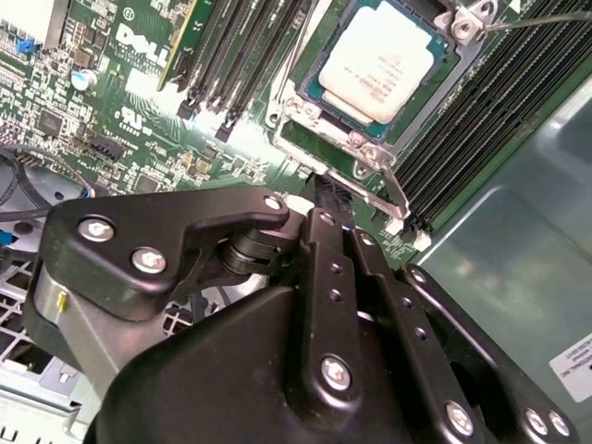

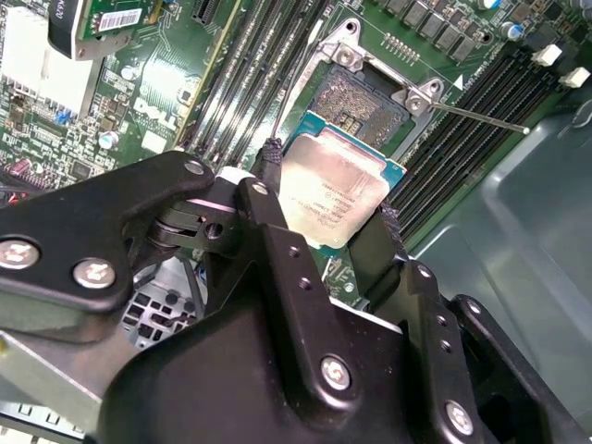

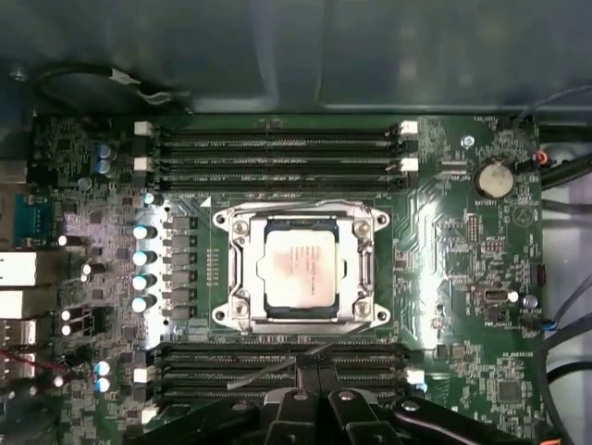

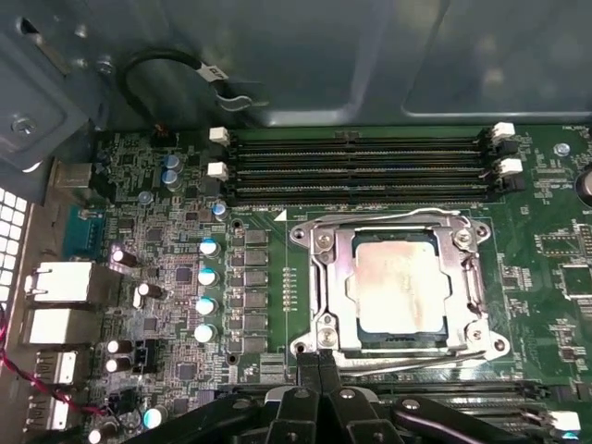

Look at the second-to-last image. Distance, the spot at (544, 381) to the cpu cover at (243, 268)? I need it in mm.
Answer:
roughly 181 mm
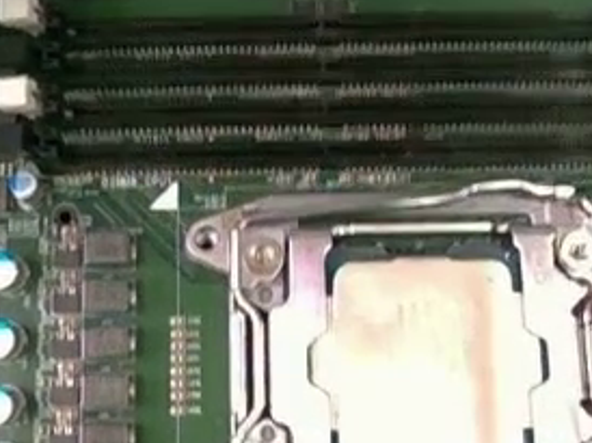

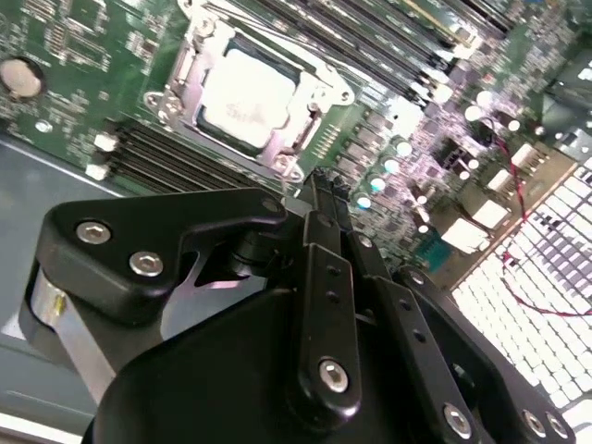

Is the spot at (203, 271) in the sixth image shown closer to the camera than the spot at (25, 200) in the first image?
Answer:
yes
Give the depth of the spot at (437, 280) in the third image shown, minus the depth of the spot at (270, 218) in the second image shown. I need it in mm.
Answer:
116 mm
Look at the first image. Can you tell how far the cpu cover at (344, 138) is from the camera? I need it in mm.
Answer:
roughly 191 mm
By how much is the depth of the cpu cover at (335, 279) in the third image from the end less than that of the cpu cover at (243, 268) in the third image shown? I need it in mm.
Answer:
33 mm
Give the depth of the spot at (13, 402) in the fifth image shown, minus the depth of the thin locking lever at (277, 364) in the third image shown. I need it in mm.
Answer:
-34 mm
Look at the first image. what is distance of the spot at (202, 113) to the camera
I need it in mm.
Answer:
roughly 178 mm
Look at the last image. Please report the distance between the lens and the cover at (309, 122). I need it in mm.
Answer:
roughly 208 mm
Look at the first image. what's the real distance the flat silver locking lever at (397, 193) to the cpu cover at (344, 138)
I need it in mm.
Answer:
roughly 42 mm
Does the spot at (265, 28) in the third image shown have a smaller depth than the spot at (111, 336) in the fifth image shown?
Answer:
yes
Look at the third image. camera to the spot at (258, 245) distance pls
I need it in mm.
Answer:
roughly 208 mm
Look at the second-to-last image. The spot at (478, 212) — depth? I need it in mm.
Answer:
roughly 195 mm
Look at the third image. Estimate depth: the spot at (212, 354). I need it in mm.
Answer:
roughly 210 mm
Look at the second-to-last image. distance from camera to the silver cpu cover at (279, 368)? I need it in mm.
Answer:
roughly 182 mm
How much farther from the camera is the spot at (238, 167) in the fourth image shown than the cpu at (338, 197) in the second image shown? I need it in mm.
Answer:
49 mm
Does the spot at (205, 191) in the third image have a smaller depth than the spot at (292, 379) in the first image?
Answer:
no
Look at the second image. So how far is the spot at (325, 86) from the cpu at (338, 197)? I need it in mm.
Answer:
roughly 86 mm
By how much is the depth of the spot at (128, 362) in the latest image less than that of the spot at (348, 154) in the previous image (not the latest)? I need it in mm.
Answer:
139 mm
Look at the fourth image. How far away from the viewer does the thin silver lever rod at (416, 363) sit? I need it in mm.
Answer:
roughly 169 mm
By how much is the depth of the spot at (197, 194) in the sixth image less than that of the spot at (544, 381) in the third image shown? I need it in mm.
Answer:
105 mm
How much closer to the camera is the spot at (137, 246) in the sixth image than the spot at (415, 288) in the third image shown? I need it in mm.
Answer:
140 mm
